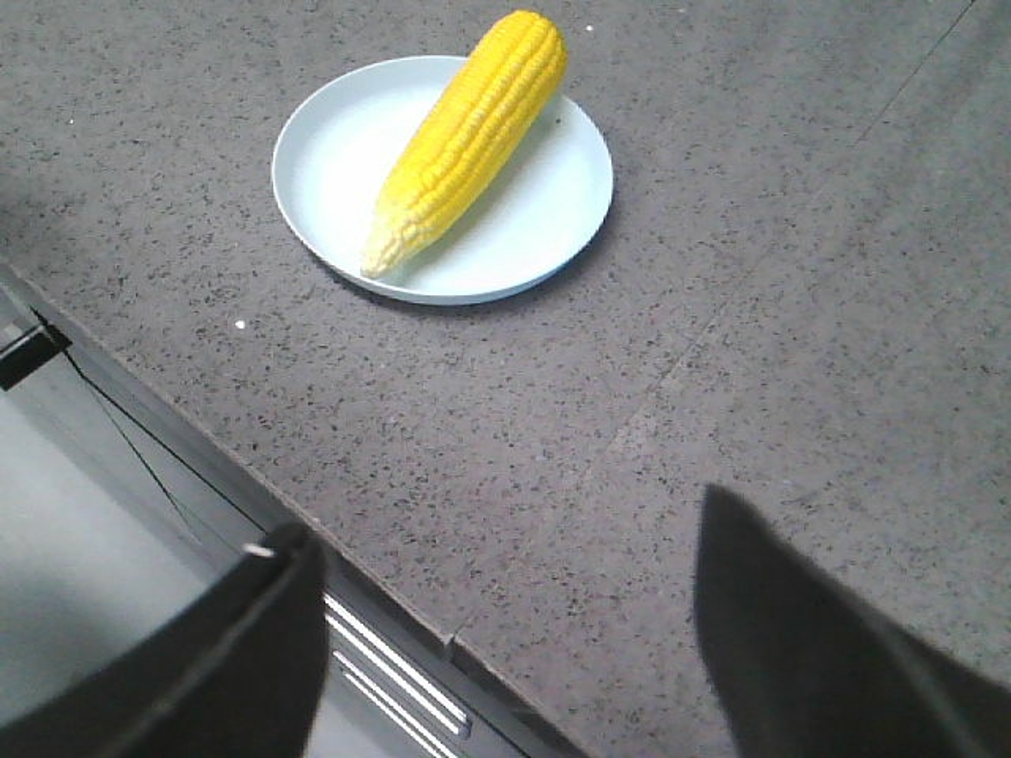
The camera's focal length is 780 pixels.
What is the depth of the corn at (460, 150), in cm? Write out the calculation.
Physical size ≈ 4.5 cm
Opposite edges: (422, 124), (495, 174)
Apparent size = √((495 − 422)² + (174 − 124)²) = 88 px
Depth = focal length × physical size / apparent size = 780 × 4.5 / 88 = 39.9 cm
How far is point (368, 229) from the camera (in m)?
0.384
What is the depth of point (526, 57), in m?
0.422
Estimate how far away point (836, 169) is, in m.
0.476
